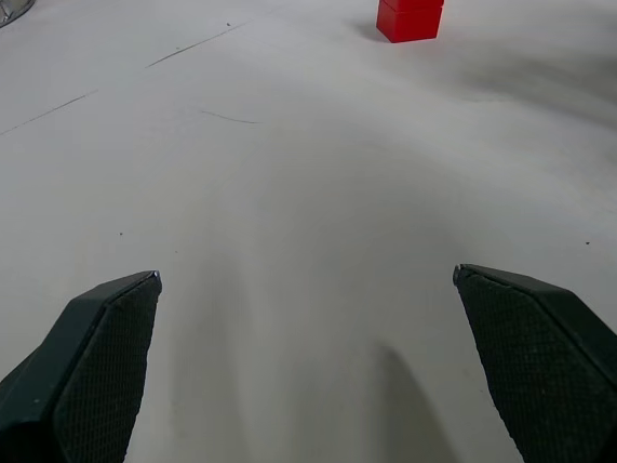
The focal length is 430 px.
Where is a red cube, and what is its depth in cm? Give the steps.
Location: (402, 26)
Edge pixels: (377, 20), (438, 27)
Apparent size = sqrt((438 - 377)^2 + (27 - 20)^2) = 61 px
Physical size: about 3.8 cm
Depth = focal length * physical size / apparent size = 430 * 3.8 / 61 = 26.8 cm
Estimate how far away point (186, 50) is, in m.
0.270
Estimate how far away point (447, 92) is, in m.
0.215
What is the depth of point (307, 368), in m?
0.118
